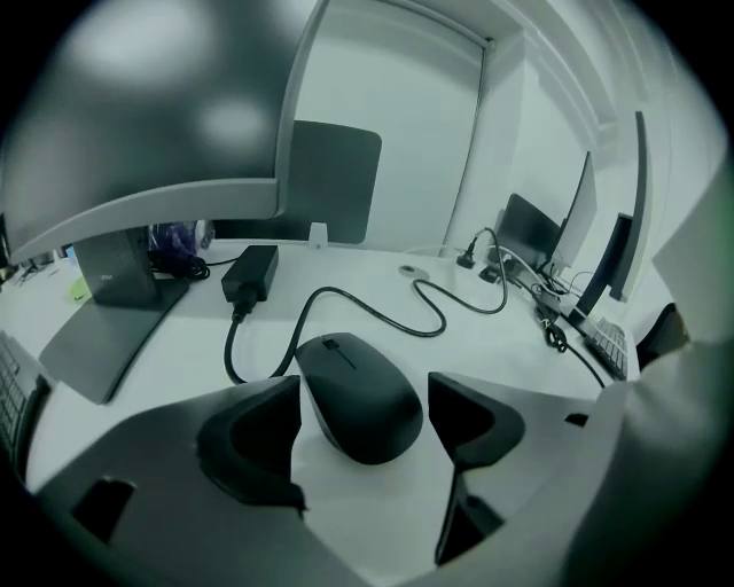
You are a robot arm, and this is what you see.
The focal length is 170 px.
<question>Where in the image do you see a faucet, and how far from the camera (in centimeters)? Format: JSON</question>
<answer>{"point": null, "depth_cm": null}</answer>
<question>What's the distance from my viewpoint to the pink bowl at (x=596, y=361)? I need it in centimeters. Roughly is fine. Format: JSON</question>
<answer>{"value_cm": null}</answer>
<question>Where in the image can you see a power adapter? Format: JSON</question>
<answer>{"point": [251, 272]}</answer>
